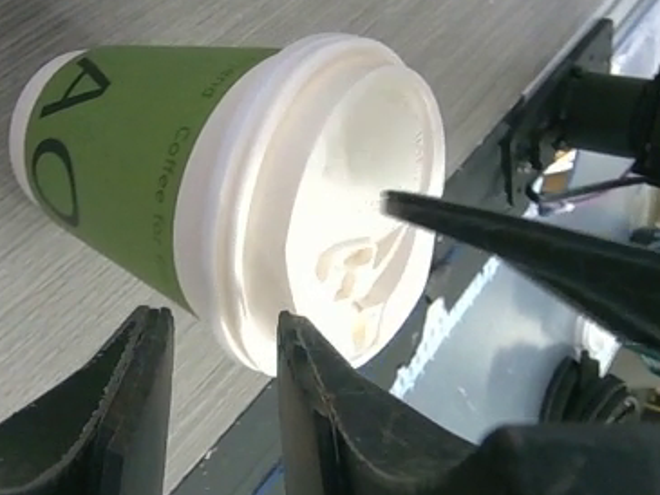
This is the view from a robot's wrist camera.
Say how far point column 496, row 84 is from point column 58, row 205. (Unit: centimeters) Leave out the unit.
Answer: 38.0
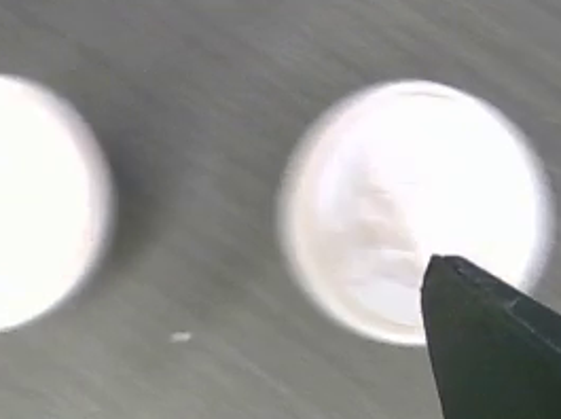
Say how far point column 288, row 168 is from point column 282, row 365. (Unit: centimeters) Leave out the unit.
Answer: 9.3
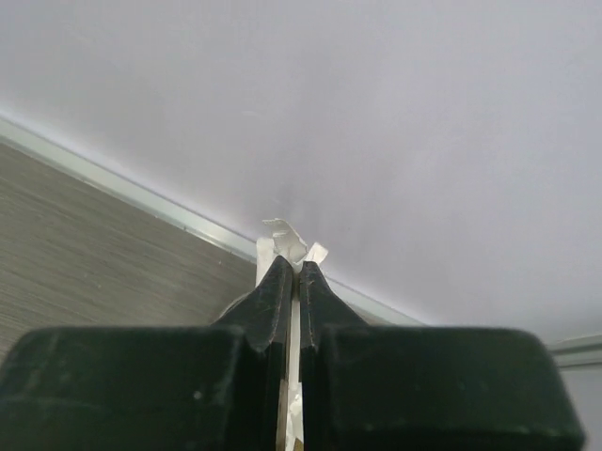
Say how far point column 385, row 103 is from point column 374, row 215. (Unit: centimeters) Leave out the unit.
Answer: 15.0
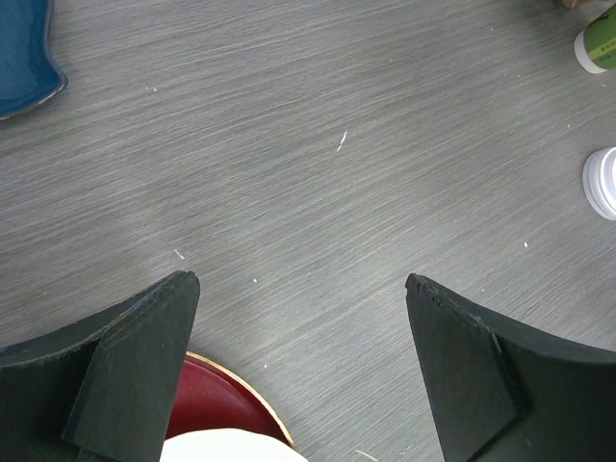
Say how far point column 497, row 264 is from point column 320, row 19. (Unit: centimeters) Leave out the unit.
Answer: 31.7
